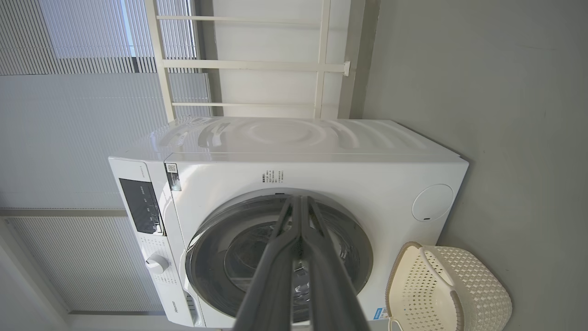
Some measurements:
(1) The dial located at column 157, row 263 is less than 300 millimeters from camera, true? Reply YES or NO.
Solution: NO
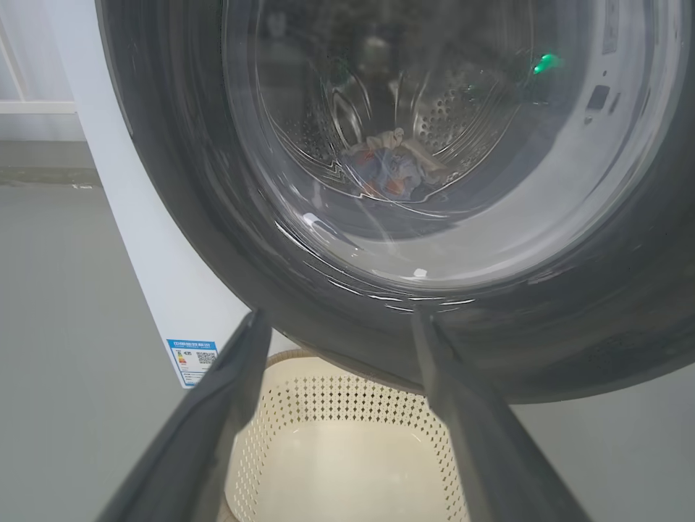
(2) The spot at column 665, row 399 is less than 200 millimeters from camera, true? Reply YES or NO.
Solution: NO
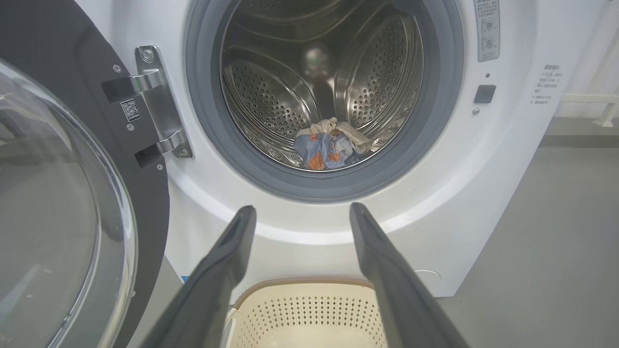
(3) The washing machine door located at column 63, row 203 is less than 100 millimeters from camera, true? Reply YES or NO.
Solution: NO
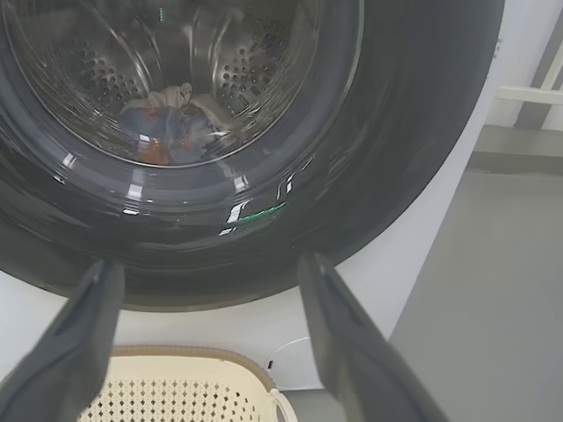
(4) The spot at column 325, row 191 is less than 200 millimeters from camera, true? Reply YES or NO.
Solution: NO
